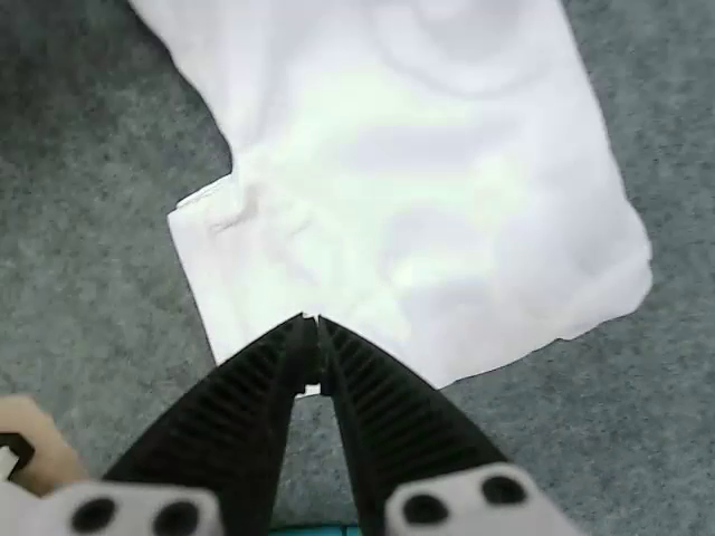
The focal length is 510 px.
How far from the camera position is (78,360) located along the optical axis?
0.799 feet

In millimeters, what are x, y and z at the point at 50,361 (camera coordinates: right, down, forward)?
(-142, 48, 242)

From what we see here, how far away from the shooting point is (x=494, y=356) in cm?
26.6

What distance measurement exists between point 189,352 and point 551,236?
184 mm

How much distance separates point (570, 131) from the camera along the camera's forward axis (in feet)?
0.74

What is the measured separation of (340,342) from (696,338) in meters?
0.25

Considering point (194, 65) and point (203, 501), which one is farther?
point (194, 65)

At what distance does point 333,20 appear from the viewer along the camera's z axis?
20.2 cm

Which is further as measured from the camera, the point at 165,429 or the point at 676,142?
the point at 676,142

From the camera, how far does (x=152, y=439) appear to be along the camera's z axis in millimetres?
89

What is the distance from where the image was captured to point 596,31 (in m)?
0.22

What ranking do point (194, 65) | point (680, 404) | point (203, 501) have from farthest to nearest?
point (680, 404), point (194, 65), point (203, 501)

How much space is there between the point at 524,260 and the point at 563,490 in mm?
156

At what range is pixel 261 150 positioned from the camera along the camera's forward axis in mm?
216

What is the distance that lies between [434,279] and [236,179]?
0.342 ft

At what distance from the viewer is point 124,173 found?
21.7cm

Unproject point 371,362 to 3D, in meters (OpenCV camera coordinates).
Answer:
(0.005, 0.023, 0.113)

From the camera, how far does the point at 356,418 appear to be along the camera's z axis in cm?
9.6

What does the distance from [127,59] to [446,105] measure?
131 mm

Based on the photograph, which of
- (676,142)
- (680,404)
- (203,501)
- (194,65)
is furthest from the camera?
(680,404)

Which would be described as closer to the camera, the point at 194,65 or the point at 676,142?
the point at 194,65

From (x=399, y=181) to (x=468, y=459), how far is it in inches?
6.21

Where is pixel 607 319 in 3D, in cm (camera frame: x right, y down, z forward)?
(13.3, 3.1, 26.5)
